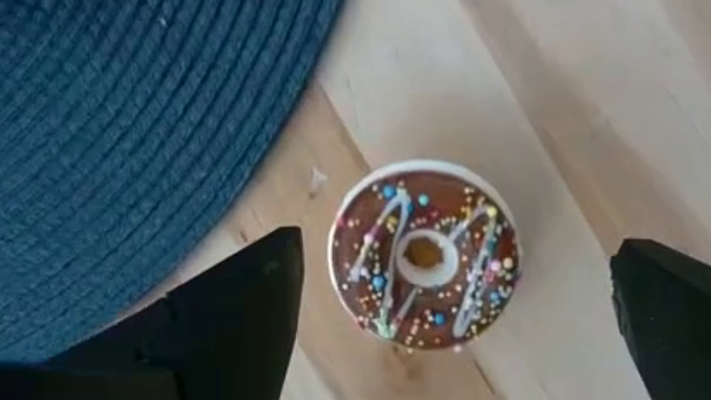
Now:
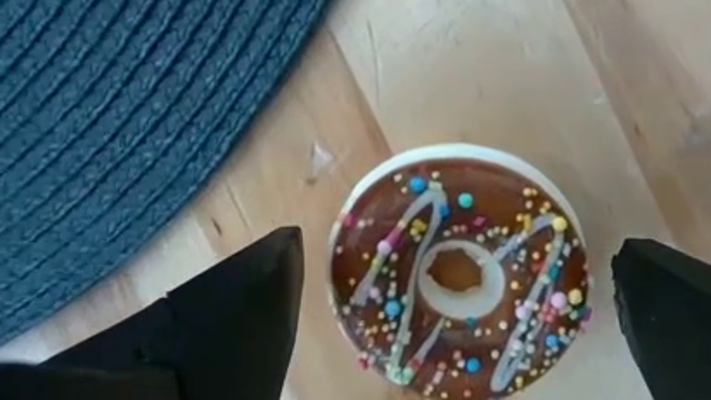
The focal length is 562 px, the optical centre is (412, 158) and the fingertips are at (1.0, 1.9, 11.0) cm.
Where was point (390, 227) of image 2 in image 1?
[371, 224]
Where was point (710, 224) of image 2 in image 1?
[609, 204]
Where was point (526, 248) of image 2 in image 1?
[470, 231]
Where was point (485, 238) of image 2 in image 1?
[441, 226]
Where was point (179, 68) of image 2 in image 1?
[207, 120]
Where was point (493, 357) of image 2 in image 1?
[453, 312]
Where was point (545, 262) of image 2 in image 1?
[484, 239]
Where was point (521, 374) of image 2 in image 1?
[475, 323]
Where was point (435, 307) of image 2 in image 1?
[409, 280]
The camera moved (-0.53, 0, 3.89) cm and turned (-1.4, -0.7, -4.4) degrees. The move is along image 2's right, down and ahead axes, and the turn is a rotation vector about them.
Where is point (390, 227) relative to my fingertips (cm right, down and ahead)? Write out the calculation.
Same point in image 1: (371, 224)
Lens distortion: small
Without the rotation = (371, 224) rotated by (1.4, 0.7, 4.4) degrees = (374, 207)
Shift in y = 207 - 227 = -20 px
Pixels from centre = 207 - 158 = 49 px
Depth = (focal length · move down - pixels from centre · move ahead) / shift = (562 · 0 - 49 · 3.89) / (-20) = (0 - 190.61) / (-20) = -190.61 / (-20) = 9.5 cm
Right of the camera = (x - centre x) · depth / focal length = (390 - 412) · 9.5 / 562 = -0.4 cm
Down from the camera = (y - centre y) · depth / focal length = (227 - 158) · 9.5 / 562 = 1.2 cm
From the fingertips = (right, down, depth) - fingertips = (-0.4, 1.2, 9.5) - (1.0, 1.9, 11.0) = (-1.4, -0.7, -1.5) cm
Is that point where the fingertips would close? maybe
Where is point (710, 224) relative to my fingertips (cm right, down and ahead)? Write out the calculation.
Same point in image 1: (609, 204)
Lens distortion: small
Without the rotation = (609, 204) rotated by (1.4, 0.7, 4.4) degrees = (613, 206)
Shift in x = 613 - 710 = -97 px
Pixels from centre = 613 - 412 = 201 px
Depth = (focal length · move right - pixels from centre · move ahead) / shift = (562 · (-0.53) - 201 · 3.89) / (-97) = (-297.86 - 781.89) / (-97) = -1079.75 / (-97) = 11.1 cm
Right of the camera = (x - centre x) · depth / focal length = (710 - 412) · 11.1 / 562 = 5.9 cm
Down from the camera = (y - centre y) · depth / focal length = (224 - 158) · 11.1 / 562 = 1.3 cm
From the fingertips = (right, down, depth) - fingertips = (5.9, 1.3, 11.1) - (1.0, 1.9, 11.0) = (4.9, -0.6, 0.1) cm
Is that point where the fingertips would close? maybe
